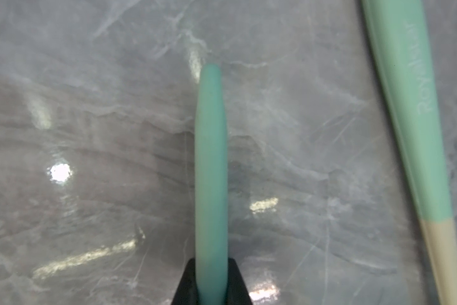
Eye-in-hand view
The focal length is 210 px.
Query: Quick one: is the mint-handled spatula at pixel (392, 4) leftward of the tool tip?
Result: Nope.
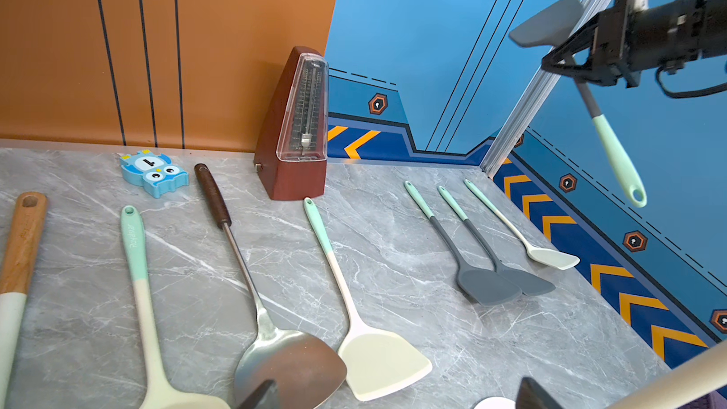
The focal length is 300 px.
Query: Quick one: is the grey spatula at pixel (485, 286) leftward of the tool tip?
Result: Nope.
